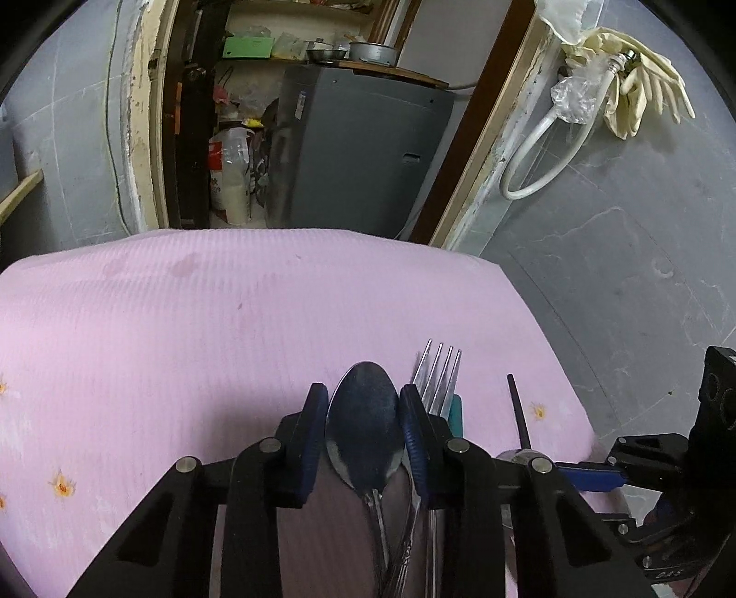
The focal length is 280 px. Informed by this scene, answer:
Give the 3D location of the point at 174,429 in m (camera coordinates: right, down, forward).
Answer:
(-0.075, 0.043, 0.088)

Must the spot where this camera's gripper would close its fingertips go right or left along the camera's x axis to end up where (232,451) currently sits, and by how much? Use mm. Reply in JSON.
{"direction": "left", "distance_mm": 50}

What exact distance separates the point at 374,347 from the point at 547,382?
13.4 centimetres

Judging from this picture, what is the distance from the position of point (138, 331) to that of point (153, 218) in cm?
45.7

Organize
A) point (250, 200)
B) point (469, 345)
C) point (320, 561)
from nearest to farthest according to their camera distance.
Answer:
point (320, 561)
point (469, 345)
point (250, 200)

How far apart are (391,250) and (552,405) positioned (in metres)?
0.159

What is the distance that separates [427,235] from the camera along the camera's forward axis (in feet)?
2.482

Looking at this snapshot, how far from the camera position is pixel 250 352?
0.118 m

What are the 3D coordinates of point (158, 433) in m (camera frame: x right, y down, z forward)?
(-0.082, 0.045, 0.084)

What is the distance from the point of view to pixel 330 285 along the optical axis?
0.512 feet

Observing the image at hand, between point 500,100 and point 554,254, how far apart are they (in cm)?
37.2

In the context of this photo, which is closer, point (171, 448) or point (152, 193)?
point (171, 448)

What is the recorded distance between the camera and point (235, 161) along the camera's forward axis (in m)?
1.046

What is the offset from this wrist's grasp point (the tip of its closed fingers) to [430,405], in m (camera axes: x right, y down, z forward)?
(0.033, 0.007, 0.002)

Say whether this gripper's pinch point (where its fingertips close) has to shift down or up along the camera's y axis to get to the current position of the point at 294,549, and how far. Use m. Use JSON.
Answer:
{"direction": "down", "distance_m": 0.049}

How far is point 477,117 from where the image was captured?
0.498m

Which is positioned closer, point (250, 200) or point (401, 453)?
point (401, 453)

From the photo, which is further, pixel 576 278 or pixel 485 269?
pixel 576 278

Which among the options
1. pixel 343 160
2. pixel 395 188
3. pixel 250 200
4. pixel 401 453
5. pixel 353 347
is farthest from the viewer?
pixel 250 200

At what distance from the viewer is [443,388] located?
14.1 cm

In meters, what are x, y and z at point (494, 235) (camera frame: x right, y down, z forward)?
(0.356, -0.233, 0.690)

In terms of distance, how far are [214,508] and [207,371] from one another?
0.060 meters

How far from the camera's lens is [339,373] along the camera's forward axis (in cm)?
12.8

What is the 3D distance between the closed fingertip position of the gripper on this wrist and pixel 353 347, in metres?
0.024

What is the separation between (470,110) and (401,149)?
1.098ft

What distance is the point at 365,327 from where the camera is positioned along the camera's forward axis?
14.9cm

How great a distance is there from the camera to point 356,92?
0.597 metres
